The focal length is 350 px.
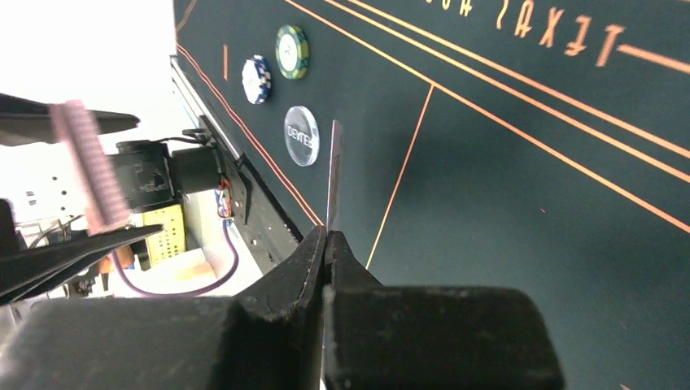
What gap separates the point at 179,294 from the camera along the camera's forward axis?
65.4 cm

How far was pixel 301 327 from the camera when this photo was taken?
2.54 inches

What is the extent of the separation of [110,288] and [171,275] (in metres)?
0.107

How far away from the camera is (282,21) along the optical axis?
28.6 centimetres

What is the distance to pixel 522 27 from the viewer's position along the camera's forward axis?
13.5 cm

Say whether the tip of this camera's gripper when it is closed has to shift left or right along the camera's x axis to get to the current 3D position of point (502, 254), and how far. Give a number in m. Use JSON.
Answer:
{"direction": "right", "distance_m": 0.081}

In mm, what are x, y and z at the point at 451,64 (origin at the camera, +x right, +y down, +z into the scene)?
(52, -61, 165)

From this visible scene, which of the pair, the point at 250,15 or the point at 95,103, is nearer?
the point at 250,15

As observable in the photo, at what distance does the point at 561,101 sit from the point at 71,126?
0.206m

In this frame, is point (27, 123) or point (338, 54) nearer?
point (27, 123)

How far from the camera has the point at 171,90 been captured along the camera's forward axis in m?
0.711

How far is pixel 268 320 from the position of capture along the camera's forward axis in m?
0.043

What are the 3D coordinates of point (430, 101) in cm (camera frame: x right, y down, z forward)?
(4.6, -4.7, 18.0)

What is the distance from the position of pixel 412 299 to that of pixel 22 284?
0.675ft

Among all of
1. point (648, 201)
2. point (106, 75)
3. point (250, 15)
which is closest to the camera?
point (648, 201)

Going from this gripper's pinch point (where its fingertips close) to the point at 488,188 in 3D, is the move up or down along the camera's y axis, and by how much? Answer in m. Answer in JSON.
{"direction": "up", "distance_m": 0.020}

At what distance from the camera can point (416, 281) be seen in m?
0.217

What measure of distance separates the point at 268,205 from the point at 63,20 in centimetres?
48.5

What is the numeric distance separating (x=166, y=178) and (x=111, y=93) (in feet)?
1.153

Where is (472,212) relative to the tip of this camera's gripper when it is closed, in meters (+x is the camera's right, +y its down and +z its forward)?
(0.070, -0.008, 0.023)

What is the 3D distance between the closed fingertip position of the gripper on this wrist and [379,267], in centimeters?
10.7

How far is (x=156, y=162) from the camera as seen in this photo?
0.424m

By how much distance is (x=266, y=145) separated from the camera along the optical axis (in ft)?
1.202

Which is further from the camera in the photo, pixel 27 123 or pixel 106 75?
pixel 106 75

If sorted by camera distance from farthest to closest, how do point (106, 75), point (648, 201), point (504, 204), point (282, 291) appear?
1. point (106, 75)
2. point (504, 204)
3. point (648, 201)
4. point (282, 291)

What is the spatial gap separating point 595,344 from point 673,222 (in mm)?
57

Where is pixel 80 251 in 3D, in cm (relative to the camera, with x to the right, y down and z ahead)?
(-13.5, 3.0, 17.8)
